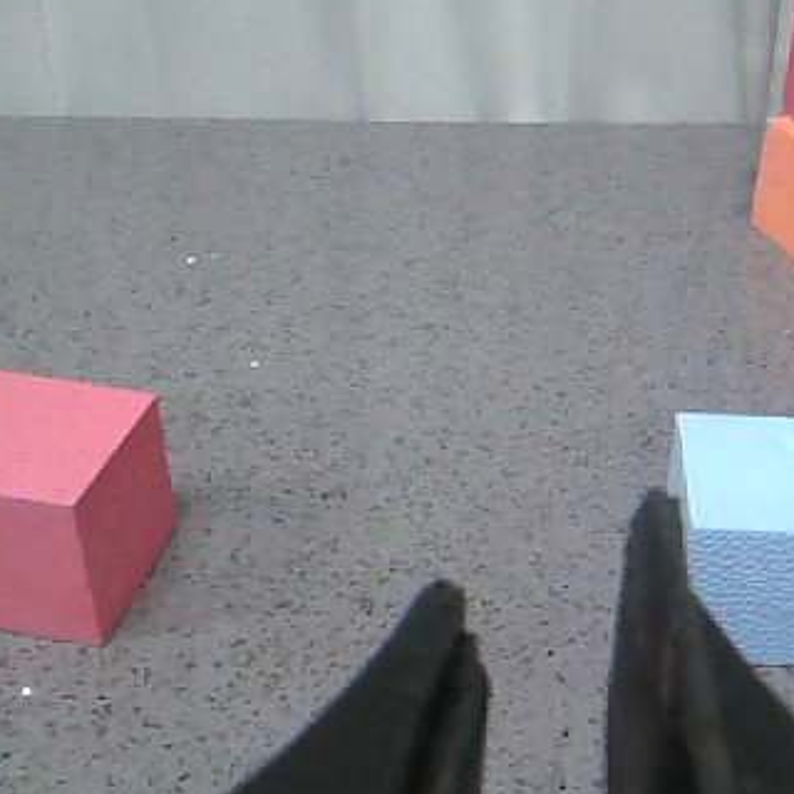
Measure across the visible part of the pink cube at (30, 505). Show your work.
Actual span ≈ 8.2 cm
Opposite edges: (13, 629), (49, 381)
Apparent span = √((49 - 13)² + (629 - 381)²) = 251 px
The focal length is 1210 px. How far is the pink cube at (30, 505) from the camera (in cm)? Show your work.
Distance = focal length × actual span / apparent span = 1210 × 8.2 / 251 = 39.5 cm
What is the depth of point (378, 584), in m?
0.43
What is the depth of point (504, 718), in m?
0.38
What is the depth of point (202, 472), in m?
0.47
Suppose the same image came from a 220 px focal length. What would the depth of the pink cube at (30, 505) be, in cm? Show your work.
Distance = focal length × actual span / apparent span = 220 × 8.2 / 251 = 7.2 cm
